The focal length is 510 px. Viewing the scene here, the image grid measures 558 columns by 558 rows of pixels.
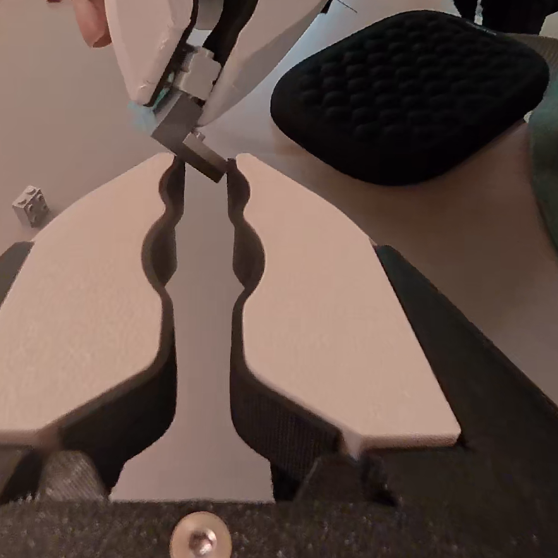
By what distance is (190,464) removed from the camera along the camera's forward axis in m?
0.207

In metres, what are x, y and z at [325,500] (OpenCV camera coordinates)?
(0.004, 0.023, 0.062)

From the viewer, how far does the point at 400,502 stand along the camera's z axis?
64mm

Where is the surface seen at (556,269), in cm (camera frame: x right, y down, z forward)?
(13.1, -0.9, 27.1)

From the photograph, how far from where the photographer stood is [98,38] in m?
0.138

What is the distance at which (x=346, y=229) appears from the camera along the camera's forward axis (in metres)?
0.102

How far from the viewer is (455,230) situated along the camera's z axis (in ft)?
0.923

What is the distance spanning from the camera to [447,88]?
32.0 centimetres

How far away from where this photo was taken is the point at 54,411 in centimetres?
6.5

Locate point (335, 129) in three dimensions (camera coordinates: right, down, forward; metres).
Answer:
(0.031, -0.092, 0.297)

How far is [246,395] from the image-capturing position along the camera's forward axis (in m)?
0.075

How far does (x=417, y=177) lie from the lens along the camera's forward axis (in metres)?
0.296
